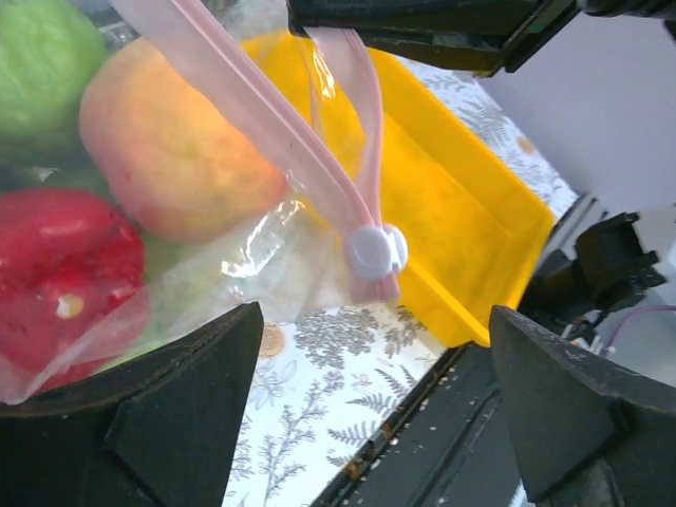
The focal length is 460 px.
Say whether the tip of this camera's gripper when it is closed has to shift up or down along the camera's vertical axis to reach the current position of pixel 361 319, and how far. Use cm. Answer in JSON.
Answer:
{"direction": "down", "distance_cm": 4.1}

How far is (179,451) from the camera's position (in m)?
0.094

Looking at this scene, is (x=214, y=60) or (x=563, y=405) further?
(x=214, y=60)

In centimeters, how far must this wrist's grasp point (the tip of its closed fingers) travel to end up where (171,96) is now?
9.7

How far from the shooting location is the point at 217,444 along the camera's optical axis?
115 millimetres

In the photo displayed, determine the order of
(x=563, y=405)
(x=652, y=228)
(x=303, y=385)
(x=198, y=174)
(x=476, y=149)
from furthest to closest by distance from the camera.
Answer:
(x=476, y=149) → (x=652, y=228) → (x=303, y=385) → (x=198, y=174) → (x=563, y=405)

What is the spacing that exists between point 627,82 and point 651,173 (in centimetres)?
15.0

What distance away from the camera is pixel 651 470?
5.9 cm

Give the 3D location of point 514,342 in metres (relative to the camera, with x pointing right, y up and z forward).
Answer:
(0.050, -0.025, 0.124)

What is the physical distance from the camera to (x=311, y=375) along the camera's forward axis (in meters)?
0.376

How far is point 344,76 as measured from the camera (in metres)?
0.157

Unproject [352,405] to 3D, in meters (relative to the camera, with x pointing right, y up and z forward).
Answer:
(0.013, -0.127, 0.379)

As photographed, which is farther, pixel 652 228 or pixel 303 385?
pixel 652 228

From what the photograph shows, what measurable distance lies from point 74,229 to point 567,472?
0.515ft

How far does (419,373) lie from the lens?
42.4 centimetres

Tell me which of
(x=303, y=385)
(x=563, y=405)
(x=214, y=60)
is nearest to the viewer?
(x=563, y=405)

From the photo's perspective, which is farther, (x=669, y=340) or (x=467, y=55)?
(x=669, y=340)

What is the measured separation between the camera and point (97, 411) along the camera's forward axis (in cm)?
6.8

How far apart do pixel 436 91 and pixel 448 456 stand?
0.525 metres

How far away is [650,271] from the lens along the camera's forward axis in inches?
16.47

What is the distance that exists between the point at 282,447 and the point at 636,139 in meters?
0.697

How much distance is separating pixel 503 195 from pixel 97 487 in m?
0.564

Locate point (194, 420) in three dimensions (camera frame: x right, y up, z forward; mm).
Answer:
(-31, -36, 101)

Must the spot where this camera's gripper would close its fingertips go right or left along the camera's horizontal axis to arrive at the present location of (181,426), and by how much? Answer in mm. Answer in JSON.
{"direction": "left", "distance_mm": 44}

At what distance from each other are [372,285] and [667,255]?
41.5 centimetres

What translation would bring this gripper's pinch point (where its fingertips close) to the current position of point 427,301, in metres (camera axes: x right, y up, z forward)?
(0.071, -0.024, 0.267)

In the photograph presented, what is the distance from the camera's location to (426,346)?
441 mm
